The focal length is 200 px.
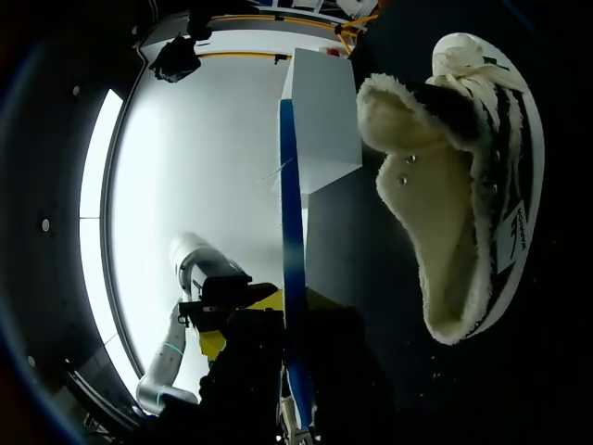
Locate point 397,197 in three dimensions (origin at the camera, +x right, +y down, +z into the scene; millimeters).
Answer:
(67, -15, 119)

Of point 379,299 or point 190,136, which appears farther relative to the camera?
point 190,136

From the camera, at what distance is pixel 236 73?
4.560 feet

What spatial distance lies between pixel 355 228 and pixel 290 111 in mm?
285

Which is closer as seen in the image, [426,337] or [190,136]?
[426,337]

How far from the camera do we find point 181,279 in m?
0.27

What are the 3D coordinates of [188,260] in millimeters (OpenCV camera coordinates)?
(-173, 64, 274)

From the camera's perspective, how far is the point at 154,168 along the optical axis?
125.4cm

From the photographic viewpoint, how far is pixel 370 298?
29.0 cm

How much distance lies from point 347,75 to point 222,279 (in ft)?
1.53

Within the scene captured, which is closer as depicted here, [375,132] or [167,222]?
[375,132]

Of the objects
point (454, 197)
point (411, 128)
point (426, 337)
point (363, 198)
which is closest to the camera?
point (411, 128)

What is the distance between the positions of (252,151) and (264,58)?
1.04 m

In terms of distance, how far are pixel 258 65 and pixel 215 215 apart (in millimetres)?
1462

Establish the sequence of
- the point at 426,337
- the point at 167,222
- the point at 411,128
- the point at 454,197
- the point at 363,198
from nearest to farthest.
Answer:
the point at 411,128 < the point at 454,197 < the point at 426,337 < the point at 363,198 < the point at 167,222

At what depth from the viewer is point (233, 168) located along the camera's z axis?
1.40 m

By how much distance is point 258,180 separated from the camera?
56.55 inches

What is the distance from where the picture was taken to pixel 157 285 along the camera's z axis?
4.028 ft

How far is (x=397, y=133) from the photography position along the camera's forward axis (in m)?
0.10

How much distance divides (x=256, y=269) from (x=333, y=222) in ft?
3.56

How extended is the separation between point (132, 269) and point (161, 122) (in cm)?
129.0

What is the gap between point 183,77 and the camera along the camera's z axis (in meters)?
0.95

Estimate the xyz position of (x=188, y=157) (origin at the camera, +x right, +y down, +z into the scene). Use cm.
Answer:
(-85.4, -49.4, 131.8)
